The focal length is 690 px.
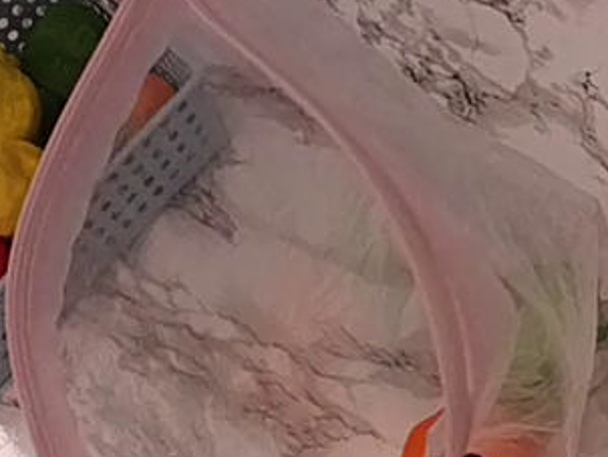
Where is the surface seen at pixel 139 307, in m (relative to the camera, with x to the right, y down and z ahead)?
(-0.107, 0.052, 0.443)

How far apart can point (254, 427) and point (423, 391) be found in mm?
101

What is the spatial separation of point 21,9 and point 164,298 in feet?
0.828

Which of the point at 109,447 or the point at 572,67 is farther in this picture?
the point at 572,67

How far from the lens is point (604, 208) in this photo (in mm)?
403

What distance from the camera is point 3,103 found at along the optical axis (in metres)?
0.462

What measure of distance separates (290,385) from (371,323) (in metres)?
0.061

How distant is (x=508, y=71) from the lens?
451mm

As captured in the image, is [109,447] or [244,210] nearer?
[109,447]

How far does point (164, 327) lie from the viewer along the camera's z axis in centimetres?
43.5

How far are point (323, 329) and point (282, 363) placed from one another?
3.2 centimetres

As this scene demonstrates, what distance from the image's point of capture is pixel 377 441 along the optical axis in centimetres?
38.4

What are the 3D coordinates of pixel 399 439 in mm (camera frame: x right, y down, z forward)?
(51, 121, 383)

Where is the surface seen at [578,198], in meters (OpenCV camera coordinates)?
(0.162, -0.016, 0.389)

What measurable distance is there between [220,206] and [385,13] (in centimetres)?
18.5

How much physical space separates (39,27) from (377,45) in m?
0.246

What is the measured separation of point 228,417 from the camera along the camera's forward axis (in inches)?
16.00

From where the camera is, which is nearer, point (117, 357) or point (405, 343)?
point (405, 343)

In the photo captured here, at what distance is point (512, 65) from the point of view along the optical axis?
452mm

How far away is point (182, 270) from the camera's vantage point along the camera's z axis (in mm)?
446

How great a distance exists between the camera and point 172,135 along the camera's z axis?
1.362ft
